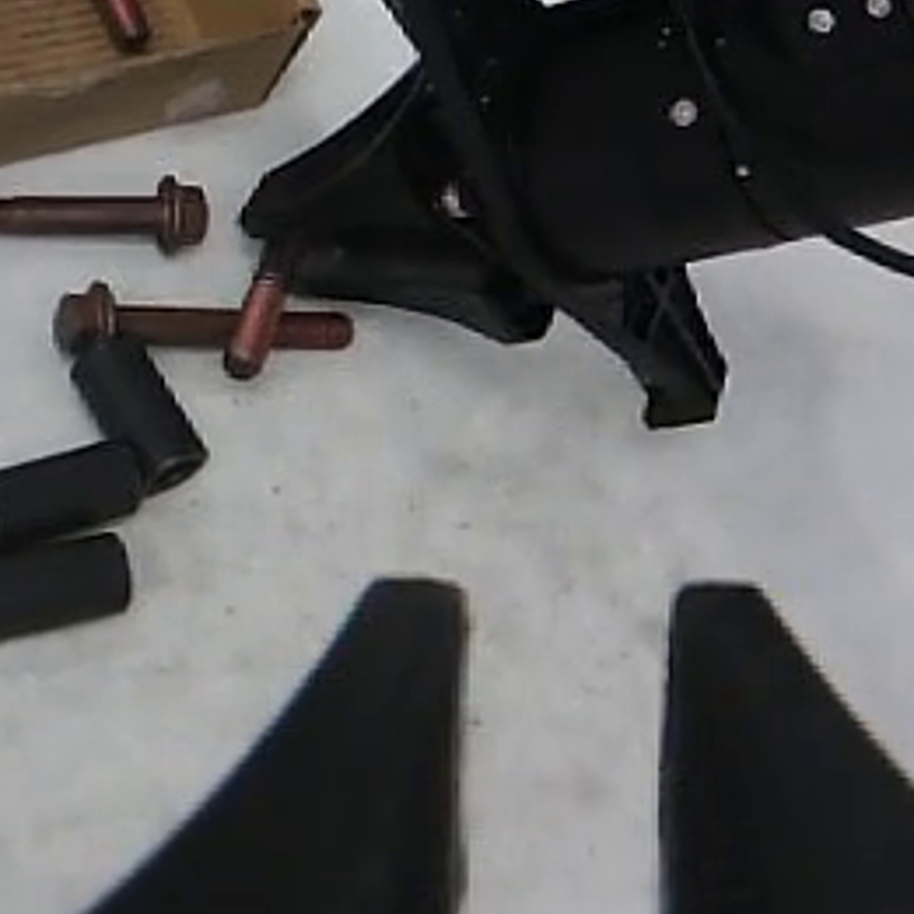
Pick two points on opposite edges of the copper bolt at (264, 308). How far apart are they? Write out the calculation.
Physical span: about 3.3 cm
Edge pixels: (238, 375), (286, 255)
Apparent span = sqrt((286 - 238)^2 + (375 - 255)^2) = 129 px
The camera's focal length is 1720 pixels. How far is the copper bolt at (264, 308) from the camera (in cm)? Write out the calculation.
Depth = focal length * physical span / apparent span = 1720 * 3.3 / 129 = 44.0 cm
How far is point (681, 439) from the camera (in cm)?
47.7
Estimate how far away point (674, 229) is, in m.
0.372
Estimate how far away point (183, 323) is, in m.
0.414
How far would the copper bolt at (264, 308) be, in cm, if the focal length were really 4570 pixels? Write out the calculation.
Depth = focal length * physical span / apparent span = 4570 * 3.3 / 129 = 116.9 cm
